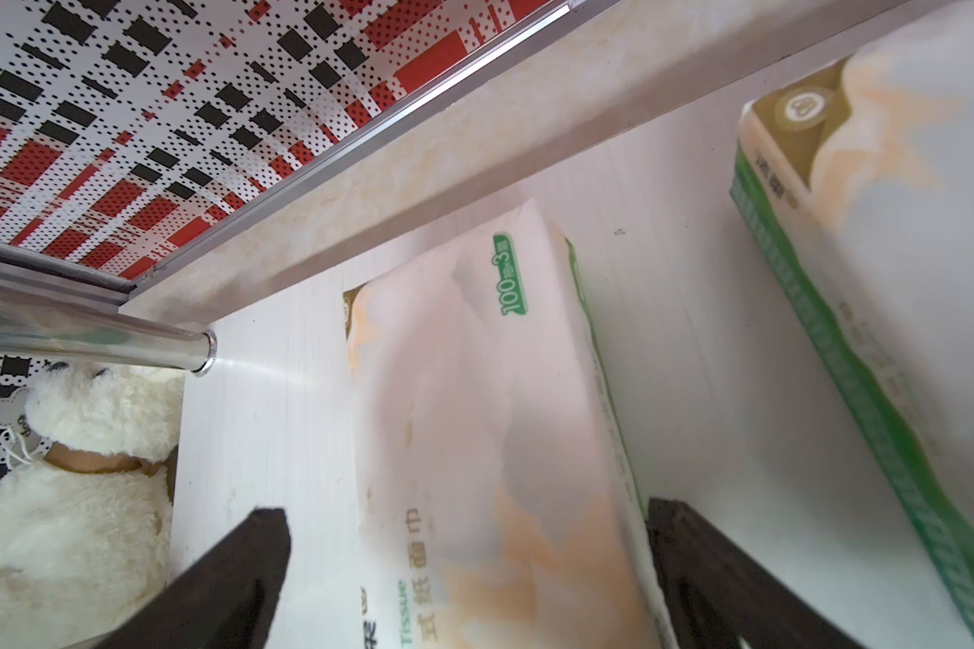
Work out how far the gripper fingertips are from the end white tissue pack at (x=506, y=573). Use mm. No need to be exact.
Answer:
15
